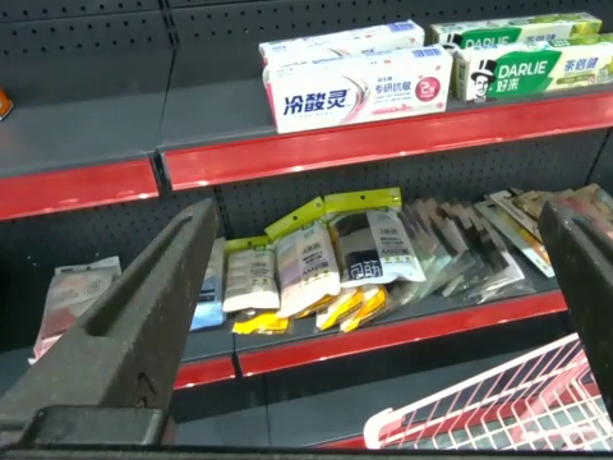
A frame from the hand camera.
I wonder if the surface at x=267, y=409 is further away from the camera than the surface at x=298, y=271. (Y/N)
Answer: Y
I wonder if the surface at x=354, y=263 is further away from the camera than the surface at x=571, y=142. (Y/N)
Answer: N
I wonder if the surface at x=152, y=212 is further away from the camera than the surface at x=349, y=327. (Y/N)
Answer: Y
What distance separates the surface at x=152, y=212 from the surface at x=267, y=409? In meters, please. No need to be exact.
Answer: 0.56 m
From this vantage point, how far off is the surface at x=268, y=79? In meters, please. No need to be exact.
Answer: 0.42 m
Give me the direct distance from the surface at x=571, y=142 to the surface at x=268, y=79. In meters, please. No need to be exact.
Answer: 0.82 m
